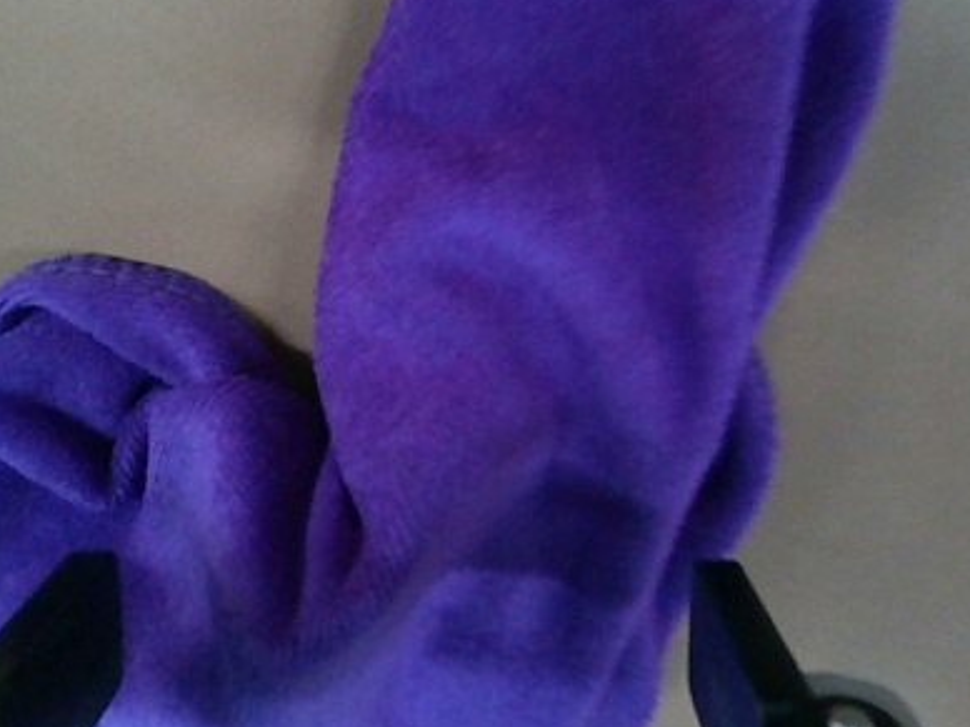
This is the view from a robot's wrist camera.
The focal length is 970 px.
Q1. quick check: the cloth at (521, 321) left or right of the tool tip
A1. Right.

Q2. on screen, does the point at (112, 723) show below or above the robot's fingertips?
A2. Below.

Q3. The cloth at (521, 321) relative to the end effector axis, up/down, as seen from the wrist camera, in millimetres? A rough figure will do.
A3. 48 mm up.

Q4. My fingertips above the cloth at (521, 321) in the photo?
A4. No.

